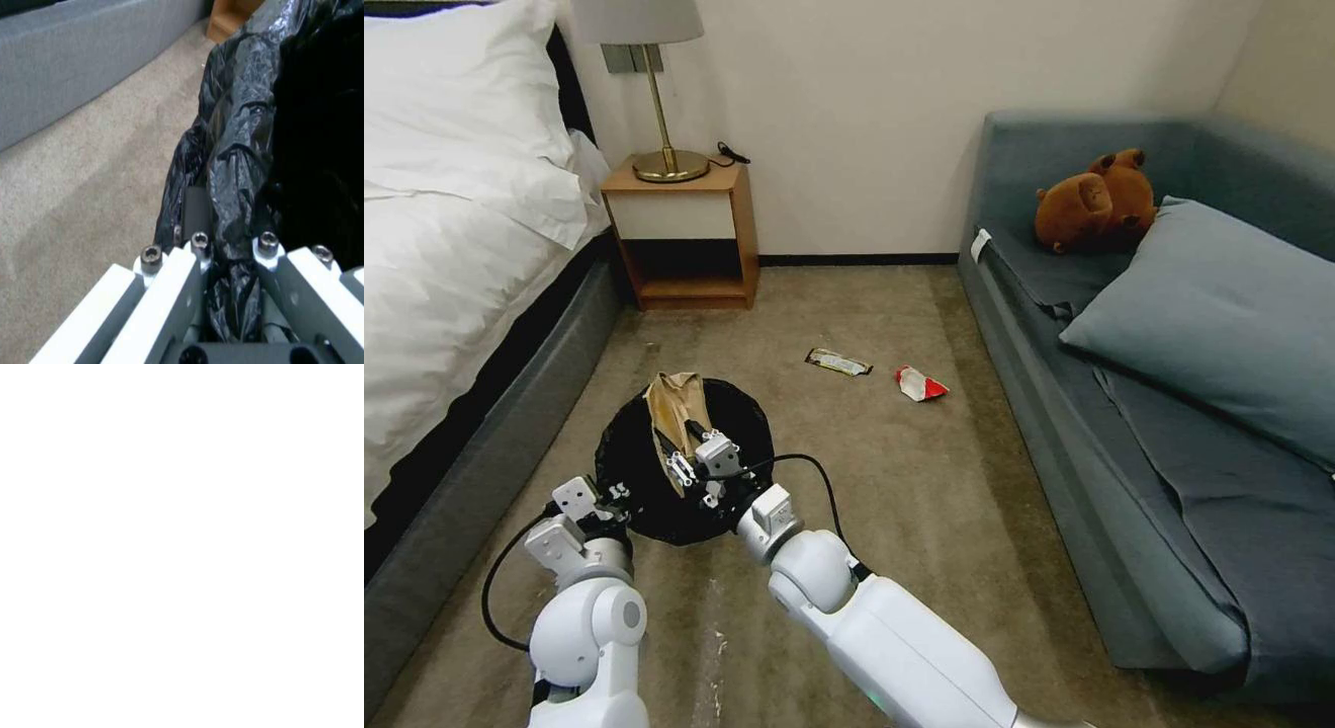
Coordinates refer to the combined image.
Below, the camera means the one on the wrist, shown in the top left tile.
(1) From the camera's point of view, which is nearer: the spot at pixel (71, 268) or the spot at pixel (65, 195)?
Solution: The spot at pixel (71, 268).
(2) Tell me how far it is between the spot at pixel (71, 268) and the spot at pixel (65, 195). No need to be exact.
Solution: Around 12 cm.
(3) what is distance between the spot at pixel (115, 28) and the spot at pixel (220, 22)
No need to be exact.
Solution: Around 56 cm.
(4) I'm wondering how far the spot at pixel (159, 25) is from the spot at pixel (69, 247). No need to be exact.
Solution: Around 57 cm.
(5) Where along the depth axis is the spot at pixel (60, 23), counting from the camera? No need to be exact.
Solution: Around 48 cm.
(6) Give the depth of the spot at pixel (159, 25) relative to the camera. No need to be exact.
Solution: Around 77 cm.
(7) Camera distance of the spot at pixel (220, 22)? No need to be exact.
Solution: Around 102 cm.
